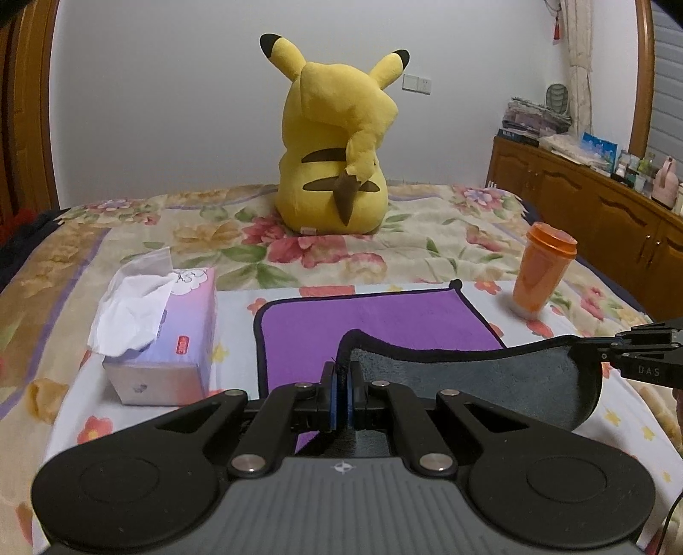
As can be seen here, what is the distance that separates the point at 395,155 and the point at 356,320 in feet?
4.975

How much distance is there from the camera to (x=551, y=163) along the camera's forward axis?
4.251ft

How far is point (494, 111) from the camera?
1.565 metres

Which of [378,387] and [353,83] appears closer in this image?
[378,387]

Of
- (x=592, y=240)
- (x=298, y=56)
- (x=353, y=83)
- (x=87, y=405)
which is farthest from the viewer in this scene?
(x=592, y=240)

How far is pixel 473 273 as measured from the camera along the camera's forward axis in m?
0.560

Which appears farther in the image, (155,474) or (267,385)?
(267,385)

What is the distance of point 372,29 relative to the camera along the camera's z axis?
1.179 metres

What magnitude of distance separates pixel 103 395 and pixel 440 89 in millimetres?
1897

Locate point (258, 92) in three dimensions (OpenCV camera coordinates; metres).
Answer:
(-0.412, -0.962, 1.247)

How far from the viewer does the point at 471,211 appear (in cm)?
89.4

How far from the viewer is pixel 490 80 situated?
144.2 centimetres

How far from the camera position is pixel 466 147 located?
169.0cm

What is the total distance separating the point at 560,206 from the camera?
1.297 metres

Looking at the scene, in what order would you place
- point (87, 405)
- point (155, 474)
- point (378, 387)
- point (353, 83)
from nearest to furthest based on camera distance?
1. point (155, 474)
2. point (378, 387)
3. point (87, 405)
4. point (353, 83)

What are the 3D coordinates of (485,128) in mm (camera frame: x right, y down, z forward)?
(867, -1025, 1627)

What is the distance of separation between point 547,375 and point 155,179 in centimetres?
171.8

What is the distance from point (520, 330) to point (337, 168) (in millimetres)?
427

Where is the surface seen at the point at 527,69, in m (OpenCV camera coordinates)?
(1.184, -1.460, 1.404)

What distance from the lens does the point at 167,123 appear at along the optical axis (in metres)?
1.194

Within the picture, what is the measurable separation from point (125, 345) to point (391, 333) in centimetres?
28.2

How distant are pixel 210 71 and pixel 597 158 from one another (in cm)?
193.4

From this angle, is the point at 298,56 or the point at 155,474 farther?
the point at 298,56
